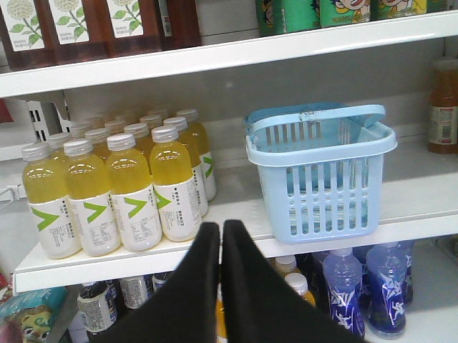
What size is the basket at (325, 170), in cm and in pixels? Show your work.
Actual size ≈ 16.5 cm
Endpoints: (260, 177), (382, 165)
Size in pixels = √((382 - 260)² + (177 - 165)²) = 123 px
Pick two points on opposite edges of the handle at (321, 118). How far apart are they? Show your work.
Actual size ≈ 17.7 cm
Endpoints: (255, 122), (384, 115)
Size in pixels = √((384 - 255)² + (122 - 115)²) = 129 px
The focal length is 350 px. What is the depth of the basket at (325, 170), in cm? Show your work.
Distance from the camera = focal length · actual size / size in pixels = 350 · 16.5 / 123 = 47.0 cm
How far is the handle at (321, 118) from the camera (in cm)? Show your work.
Distance from the camera = focal length · actual size / size in pixels = 350 · 17.7 / 129 = 48.0 cm
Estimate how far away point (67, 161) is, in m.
0.54
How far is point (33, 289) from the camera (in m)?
0.56
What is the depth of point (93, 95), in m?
0.83
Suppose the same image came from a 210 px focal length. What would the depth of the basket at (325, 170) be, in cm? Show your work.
Distance from the camera = focal length · actual size / size in pixels = 210 · 16.5 / 123 = 28.2 cm
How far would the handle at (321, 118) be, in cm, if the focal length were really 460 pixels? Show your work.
Distance from the camera = focal length · actual size / size in pixels = 460 · 17.7 / 129 = 63.1 cm
